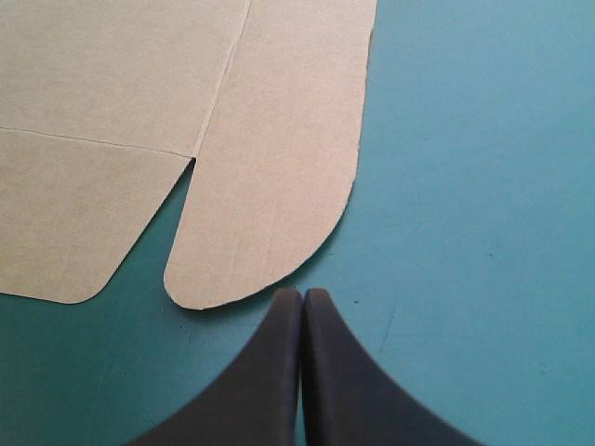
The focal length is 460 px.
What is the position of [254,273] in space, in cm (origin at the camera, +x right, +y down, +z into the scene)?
(-2.2, 3.8, 24.2)

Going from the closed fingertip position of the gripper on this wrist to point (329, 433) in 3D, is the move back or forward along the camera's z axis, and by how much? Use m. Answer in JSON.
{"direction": "back", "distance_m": 0.061}

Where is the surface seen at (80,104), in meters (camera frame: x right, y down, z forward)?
(-0.135, -0.061, 0.290)

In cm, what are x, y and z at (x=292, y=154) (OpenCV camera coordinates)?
(-0.2, -2.8, 27.4)

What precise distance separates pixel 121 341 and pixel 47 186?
0.103 meters

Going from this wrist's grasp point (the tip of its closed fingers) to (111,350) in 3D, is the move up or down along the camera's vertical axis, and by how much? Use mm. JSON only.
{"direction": "down", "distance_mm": 40}

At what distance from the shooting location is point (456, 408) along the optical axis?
0.213 meters

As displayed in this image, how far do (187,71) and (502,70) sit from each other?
0.206 metres

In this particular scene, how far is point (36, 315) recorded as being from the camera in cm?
23.1

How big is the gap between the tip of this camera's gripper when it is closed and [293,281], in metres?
0.117

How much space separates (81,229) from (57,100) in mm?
94

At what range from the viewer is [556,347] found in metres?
0.225

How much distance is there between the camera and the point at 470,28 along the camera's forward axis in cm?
31.9

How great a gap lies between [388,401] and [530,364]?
186mm

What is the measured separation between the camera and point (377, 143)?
277 mm

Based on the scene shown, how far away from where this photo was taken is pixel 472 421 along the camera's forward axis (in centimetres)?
21.1

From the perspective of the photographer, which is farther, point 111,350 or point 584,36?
point 584,36

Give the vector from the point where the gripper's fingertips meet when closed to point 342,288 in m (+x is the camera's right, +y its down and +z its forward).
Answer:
(0.022, 0.013, 0.115)

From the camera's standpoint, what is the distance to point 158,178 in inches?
10.50

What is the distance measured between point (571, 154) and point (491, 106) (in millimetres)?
54

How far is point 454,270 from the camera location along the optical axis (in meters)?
0.243

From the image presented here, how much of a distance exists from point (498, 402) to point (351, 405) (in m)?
0.179

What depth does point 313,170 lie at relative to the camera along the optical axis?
269 mm
